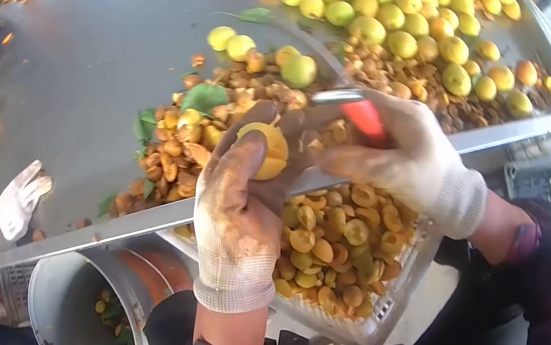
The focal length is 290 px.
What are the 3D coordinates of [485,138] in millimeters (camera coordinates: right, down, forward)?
(285, -53, 324)

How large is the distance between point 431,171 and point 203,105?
290 millimetres

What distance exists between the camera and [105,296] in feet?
2.125

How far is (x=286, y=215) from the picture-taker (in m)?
0.538

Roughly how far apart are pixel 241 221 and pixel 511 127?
40.0 centimetres

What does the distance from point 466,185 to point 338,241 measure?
0.375 m

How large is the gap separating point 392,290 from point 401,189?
0.433 metres

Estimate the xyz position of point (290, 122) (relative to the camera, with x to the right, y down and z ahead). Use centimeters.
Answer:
(1.4, -4.6, 26.5)

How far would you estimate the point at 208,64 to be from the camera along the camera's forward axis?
44.1 cm

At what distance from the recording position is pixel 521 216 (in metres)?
0.194

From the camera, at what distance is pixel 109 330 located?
596mm

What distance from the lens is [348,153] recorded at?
0.196 meters

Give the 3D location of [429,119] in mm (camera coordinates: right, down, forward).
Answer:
(113, -41, 193)

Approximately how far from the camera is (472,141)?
1.069 ft

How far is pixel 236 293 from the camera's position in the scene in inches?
7.87

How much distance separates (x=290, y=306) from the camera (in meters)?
0.476
